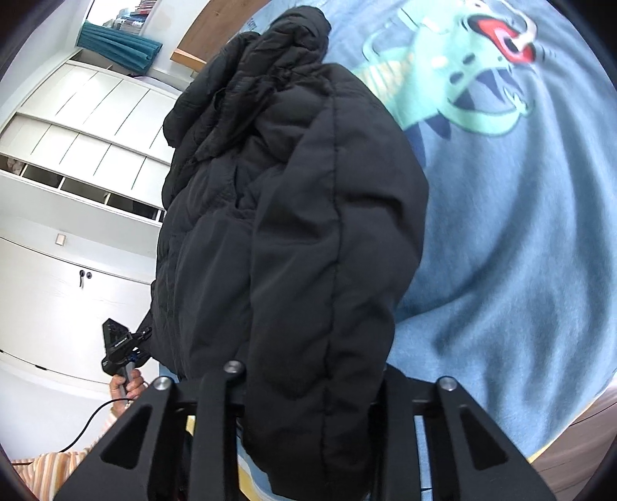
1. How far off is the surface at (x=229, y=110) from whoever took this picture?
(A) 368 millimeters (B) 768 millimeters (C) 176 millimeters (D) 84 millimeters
(C) 176 millimeters
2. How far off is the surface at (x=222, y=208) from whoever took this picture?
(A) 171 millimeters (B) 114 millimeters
(A) 171 millimeters
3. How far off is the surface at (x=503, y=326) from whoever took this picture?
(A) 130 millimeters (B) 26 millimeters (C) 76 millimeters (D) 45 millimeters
(C) 76 millimeters
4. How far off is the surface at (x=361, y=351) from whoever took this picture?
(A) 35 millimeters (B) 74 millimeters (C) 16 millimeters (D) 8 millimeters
(B) 74 millimeters
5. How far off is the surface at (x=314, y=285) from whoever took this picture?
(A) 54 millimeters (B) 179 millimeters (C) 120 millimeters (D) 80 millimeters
(D) 80 millimeters
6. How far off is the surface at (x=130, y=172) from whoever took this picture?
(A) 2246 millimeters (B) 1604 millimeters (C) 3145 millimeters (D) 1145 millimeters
(D) 1145 millimeters
